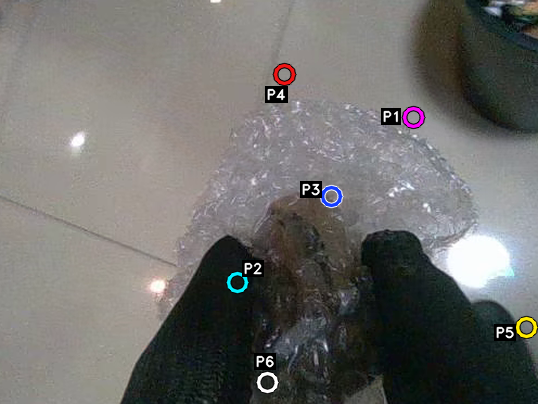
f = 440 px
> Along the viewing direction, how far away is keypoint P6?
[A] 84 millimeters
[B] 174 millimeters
[A]
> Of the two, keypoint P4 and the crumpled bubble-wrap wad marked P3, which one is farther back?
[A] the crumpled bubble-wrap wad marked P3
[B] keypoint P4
[B]
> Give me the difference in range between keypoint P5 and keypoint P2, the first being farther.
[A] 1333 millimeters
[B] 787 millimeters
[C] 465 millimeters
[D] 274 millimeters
[C]
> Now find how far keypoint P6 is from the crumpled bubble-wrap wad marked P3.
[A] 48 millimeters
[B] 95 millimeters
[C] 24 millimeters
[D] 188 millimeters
[A]
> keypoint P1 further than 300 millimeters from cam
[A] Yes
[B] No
[A]
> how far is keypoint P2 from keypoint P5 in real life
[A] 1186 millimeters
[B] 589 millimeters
[B]
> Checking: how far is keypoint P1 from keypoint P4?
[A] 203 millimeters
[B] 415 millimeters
[A]
